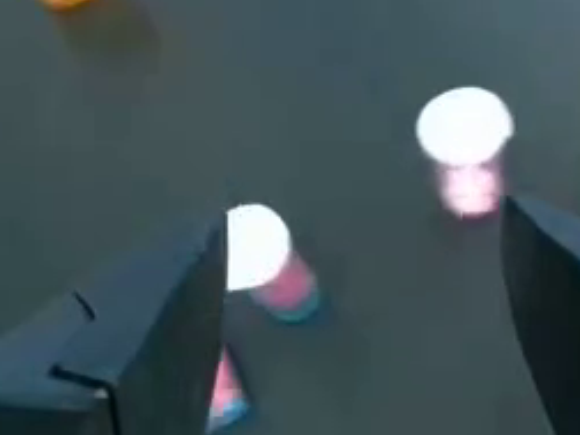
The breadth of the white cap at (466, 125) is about 3.1 cm.
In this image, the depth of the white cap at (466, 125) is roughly 24.9 cm.
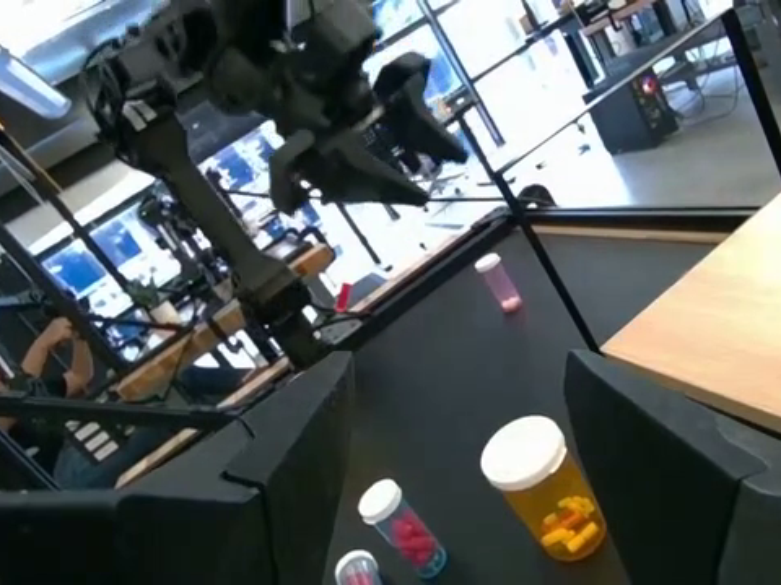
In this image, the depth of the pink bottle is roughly 58.9 cm.
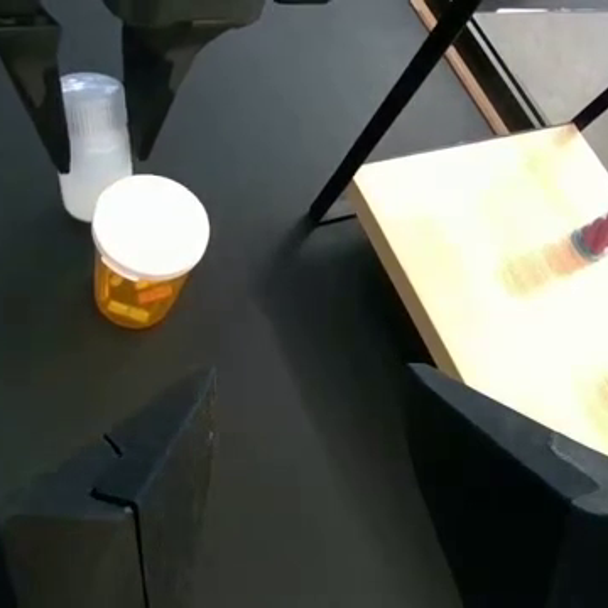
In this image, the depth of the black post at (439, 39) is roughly 21.2 cm.
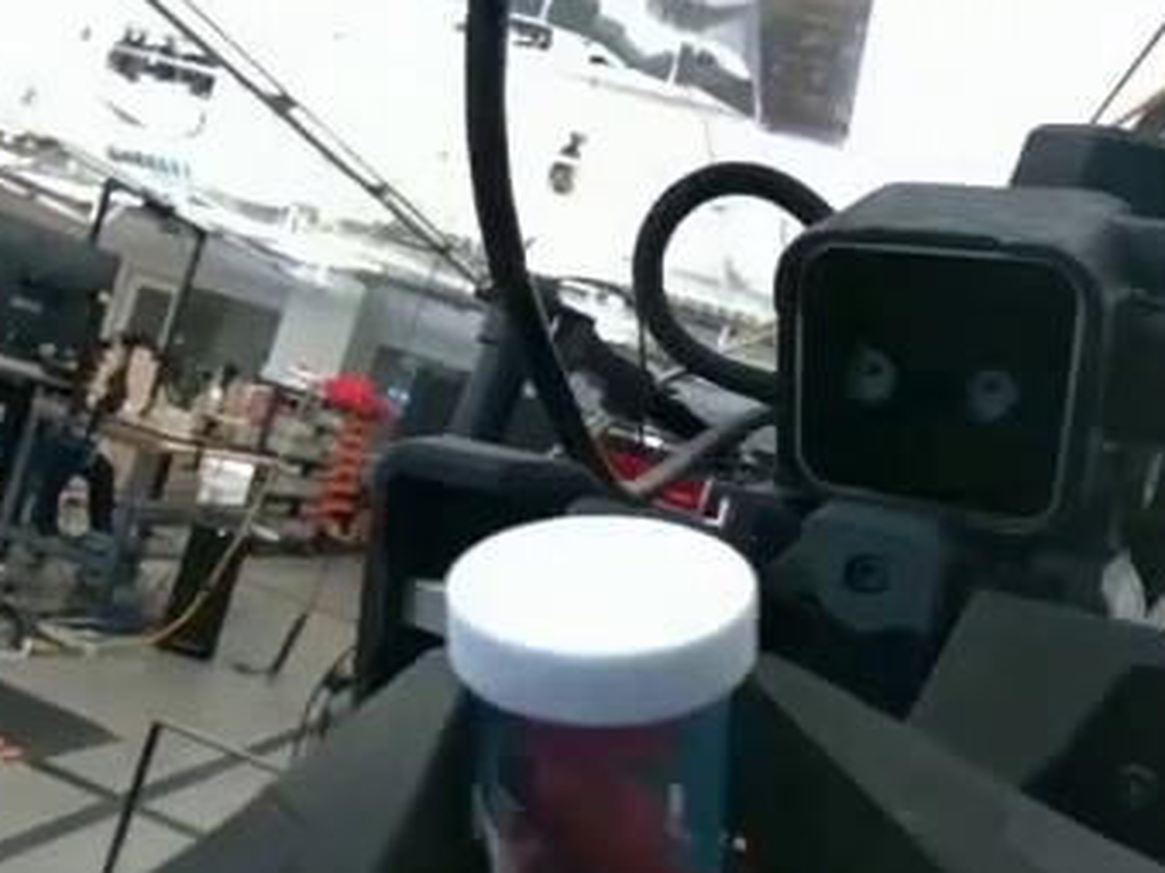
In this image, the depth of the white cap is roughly 9.3 cm.
